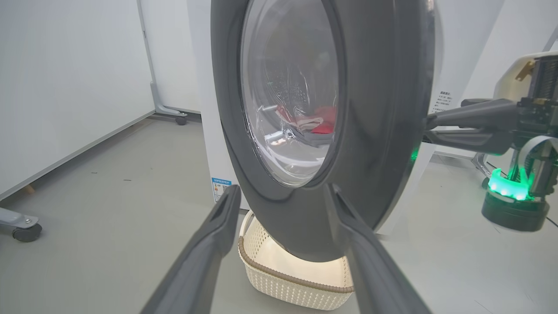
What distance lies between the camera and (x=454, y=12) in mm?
348

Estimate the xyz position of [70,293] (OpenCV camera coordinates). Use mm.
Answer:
(-501, 298, 478)

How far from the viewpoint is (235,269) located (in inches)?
22.57

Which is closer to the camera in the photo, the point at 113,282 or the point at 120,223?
the point at 113,282

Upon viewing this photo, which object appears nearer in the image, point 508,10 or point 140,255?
point 140,255

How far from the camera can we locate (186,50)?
1.070 metres

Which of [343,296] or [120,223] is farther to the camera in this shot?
[120,223]

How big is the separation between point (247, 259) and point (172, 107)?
1.206 meters

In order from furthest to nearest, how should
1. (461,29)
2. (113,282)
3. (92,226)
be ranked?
(92,226) > (113,282) > (461,29)

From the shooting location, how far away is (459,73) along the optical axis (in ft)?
1.298

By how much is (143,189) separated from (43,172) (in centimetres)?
34.3

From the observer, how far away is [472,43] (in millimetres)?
366

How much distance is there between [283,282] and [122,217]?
59.1 cm

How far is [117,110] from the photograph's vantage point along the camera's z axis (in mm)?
1001

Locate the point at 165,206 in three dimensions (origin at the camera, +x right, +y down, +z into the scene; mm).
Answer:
(-405, 134, 745)

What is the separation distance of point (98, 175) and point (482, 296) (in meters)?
1.378

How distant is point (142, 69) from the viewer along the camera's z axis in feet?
3.605

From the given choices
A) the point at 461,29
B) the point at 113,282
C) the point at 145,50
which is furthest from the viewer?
the point at 145,50

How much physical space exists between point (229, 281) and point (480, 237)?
2.860ft

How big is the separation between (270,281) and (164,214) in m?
0.470

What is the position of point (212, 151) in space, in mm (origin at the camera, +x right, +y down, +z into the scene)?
(-193, -49, 612)

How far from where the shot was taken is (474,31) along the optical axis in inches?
13.98

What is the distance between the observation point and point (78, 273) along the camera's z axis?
0.519 metres
